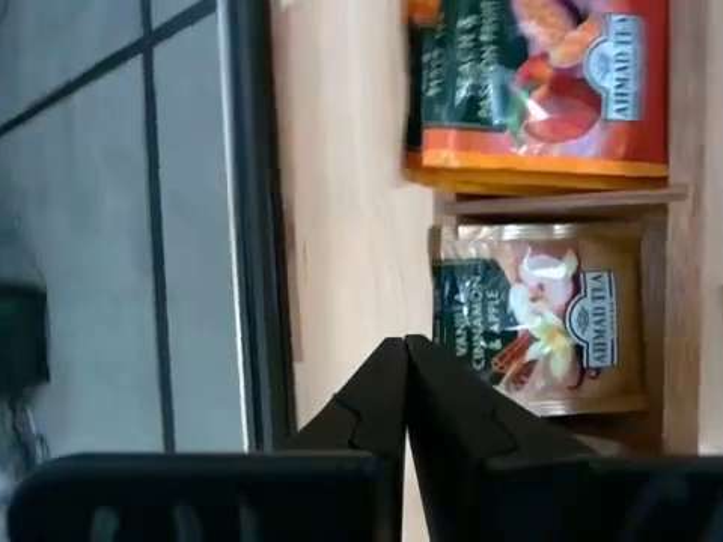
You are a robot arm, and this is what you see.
The point at (8,273) sits 2.45 metres from the camera.
The point at (38,416) sits 2.28 metres from the camera.
The point at (151,232) sits 1.77 metres from the camera.
The point at (115,119) sits 1.91 metres from the camera.
The point at (113,45) sits 1.92 metres from the camera.
The point at (360,154) sits 0.25 metres from the camera.
Relative to the camera, the point at (384,130) sits at a depth of 0.24 metres.
